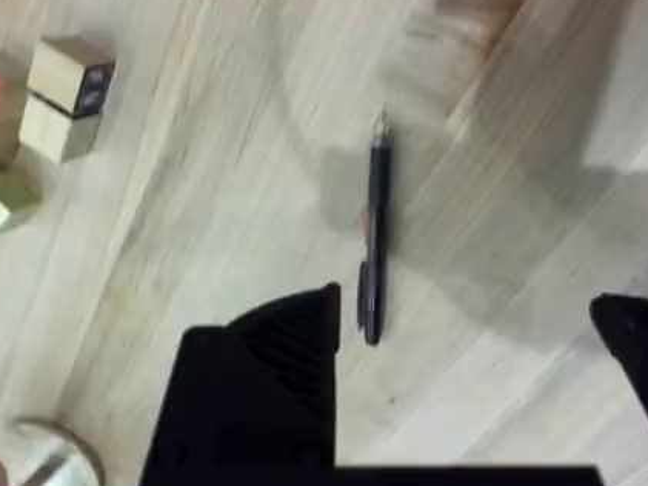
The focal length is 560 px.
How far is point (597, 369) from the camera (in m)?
0.337
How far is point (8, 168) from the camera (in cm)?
36.7
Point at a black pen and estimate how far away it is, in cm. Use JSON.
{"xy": [376, 236], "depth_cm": 32.4}
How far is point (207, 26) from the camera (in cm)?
30.7
